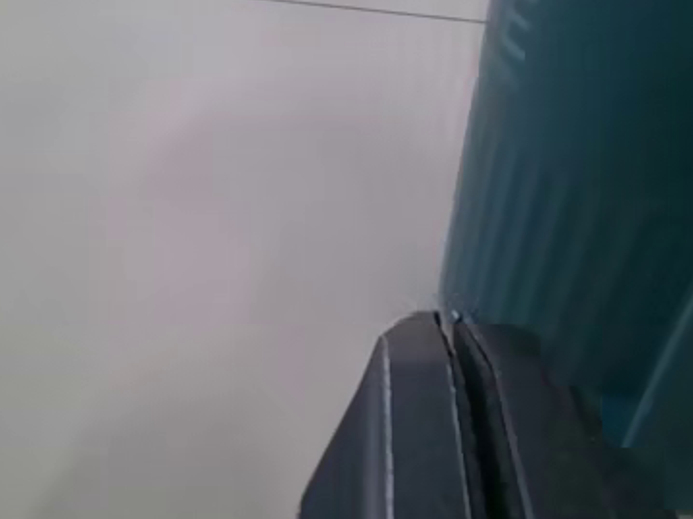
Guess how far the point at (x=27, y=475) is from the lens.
13.8 cm
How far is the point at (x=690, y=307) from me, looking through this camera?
10.8 cm
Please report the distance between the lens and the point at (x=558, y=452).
6.4 cm
